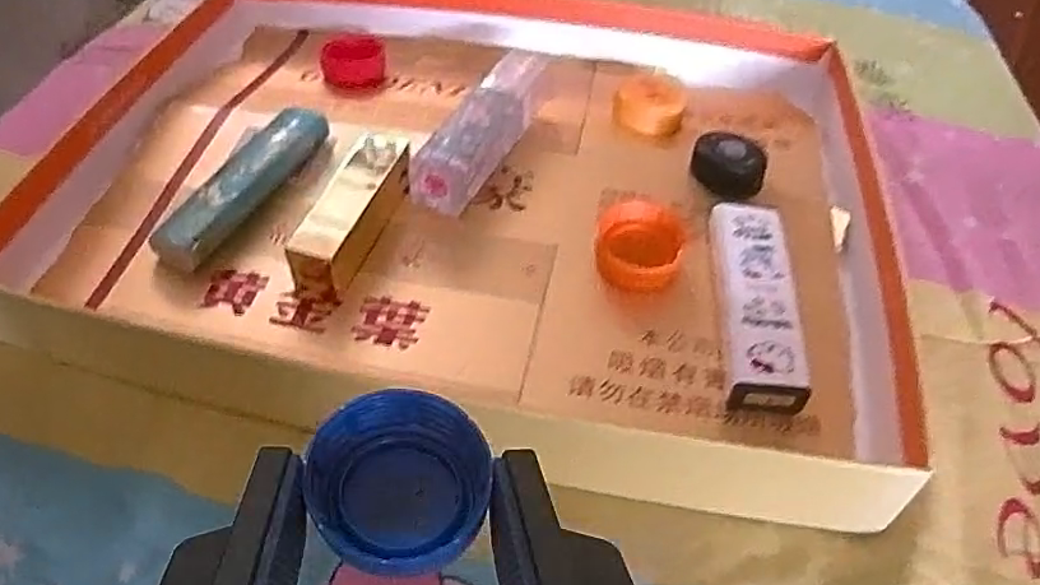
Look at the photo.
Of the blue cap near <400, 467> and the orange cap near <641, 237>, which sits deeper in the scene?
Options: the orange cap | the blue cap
the orange cap
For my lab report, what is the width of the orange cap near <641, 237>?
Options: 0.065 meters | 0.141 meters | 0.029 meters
0.029 meters
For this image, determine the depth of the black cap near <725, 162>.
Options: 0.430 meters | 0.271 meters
0.271 meters
